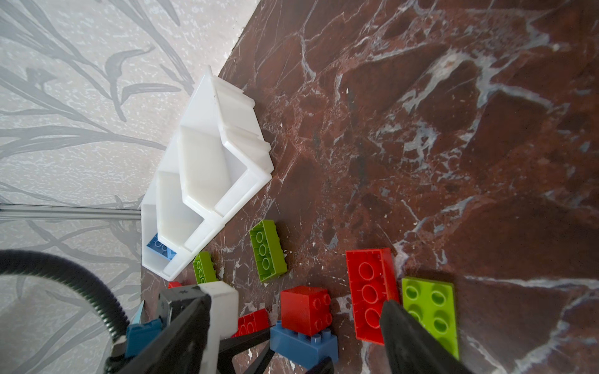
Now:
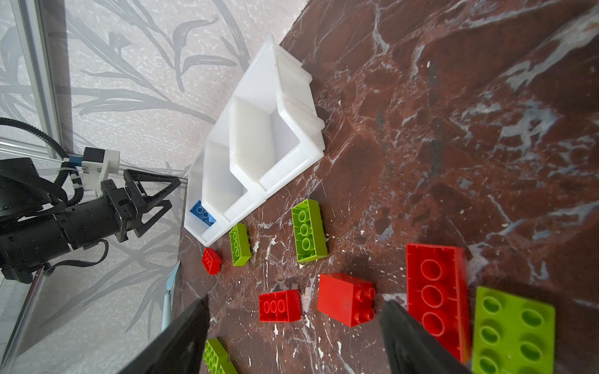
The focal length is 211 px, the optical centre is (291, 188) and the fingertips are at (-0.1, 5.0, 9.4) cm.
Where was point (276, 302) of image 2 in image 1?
[245, 326]
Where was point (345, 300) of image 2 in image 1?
[303, 311]
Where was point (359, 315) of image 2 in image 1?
[318, 322]
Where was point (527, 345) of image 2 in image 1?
[437, 320]
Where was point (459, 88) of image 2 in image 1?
[371, 111]
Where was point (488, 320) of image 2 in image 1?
[412, 306]
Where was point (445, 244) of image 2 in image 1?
[375, 246]
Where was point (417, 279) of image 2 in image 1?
[358, 281]
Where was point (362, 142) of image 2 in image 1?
[304, 161]
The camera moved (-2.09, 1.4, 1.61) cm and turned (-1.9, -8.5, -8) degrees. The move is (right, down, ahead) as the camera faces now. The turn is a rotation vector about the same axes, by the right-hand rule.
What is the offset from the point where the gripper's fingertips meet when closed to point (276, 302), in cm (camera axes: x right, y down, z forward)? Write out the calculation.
In image 1: (245, 326)
Lens distortion: small, but non-square pixels can throw off triangulation
Depth by eye: about 26.7 cm
Right of the camera: about -2.0 cm
Down from the camera: about 13.6 cm
From the fingertips = (right, down, depth) - fingertips = (-2.0, 13.6, 26.7) - (-0.1, 5.0, 9.4) = (-1.9, 8.6, 17.3) cm
Between the fingers? no
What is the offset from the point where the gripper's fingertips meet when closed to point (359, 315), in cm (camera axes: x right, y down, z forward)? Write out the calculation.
In image 1: (318, 322)
Lens distortion: small
Corrected for the turn = (318, 322) rotated by (1.9, 8.5, 8) degrees = (331, 320)
Disparity in x = 331 - 359 = -28 px
Pixels from centre = 331 - 291 = 40 px
Depth = (focal length * move right - pixels from centre * move ahead) / disparity = (211 * (-2.09) - 40 * 1.61) / (-28) = (-440.99 - 64.4) / (-28) = -505.39 / (-28) = 18.0 cm
Right of the camera: about 5.8 cm
Down from the camera: about 10.2 cm
From the fingertips = (right, down, depth) - fingertips = (5.8, 10.2, 18.0) - (-0.1, 5.0, 9.4) = (5.9, 5.2, 8.6) cm
Between the fingers? no
